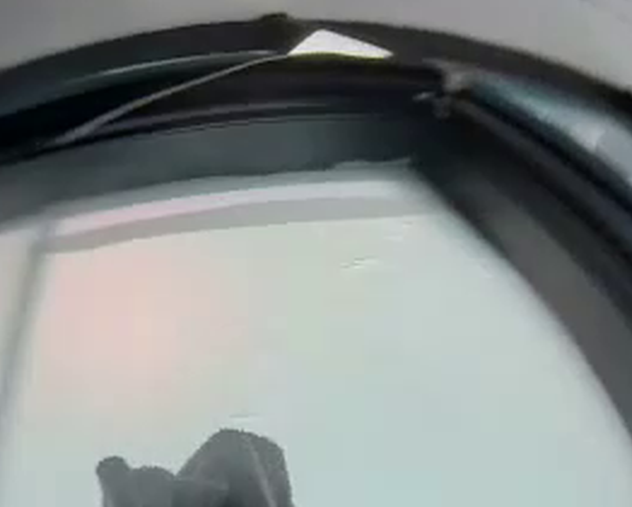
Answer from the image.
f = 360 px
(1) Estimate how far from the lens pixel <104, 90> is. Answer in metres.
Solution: ~0.312 m
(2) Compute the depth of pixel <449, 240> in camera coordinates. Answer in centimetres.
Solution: ~35.4 cm
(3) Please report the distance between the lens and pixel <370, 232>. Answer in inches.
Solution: ~13.6 in
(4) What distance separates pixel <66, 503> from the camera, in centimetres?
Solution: ~12.4 cm
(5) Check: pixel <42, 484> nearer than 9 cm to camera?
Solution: No
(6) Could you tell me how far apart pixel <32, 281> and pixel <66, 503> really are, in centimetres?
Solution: ~21.0 cm
